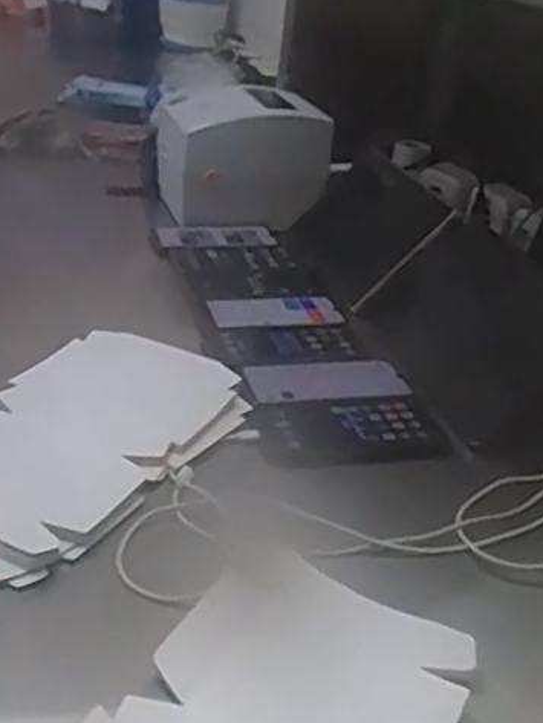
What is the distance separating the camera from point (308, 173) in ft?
4.127

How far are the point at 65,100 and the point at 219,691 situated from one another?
172.7 cm

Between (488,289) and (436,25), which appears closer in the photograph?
(488,289)

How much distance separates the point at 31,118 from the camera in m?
1.688

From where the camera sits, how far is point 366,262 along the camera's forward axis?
4.163 ft

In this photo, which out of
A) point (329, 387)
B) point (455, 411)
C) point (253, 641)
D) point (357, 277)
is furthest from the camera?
point (357, 277)

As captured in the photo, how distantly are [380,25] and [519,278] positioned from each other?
0.516 metres

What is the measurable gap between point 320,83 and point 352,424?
0.859m

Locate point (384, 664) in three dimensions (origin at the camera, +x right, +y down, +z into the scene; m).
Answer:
(0.072, 0.192, 0.547)

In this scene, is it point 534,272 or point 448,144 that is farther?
point 448,144

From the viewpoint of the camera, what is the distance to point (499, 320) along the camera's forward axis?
1.173 m

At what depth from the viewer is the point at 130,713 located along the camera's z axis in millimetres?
499

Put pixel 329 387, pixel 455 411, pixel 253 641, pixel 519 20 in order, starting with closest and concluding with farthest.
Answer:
pixel 253 641
pixel 329 387
pixel 455 411
pixel 519 20

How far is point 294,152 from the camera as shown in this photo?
1225 millimetres

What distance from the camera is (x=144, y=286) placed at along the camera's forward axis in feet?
3.737

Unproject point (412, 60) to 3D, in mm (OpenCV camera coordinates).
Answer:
(232, -497, 1457)

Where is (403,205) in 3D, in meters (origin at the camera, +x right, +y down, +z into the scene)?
(0.189, -0.224, 1.262)

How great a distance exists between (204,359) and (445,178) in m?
0.701

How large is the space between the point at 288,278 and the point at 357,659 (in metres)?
0.656

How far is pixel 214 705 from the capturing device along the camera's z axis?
20.08 inches

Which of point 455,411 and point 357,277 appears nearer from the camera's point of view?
point 455,411

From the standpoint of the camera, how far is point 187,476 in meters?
0.719

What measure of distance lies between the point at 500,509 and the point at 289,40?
3.357 feet
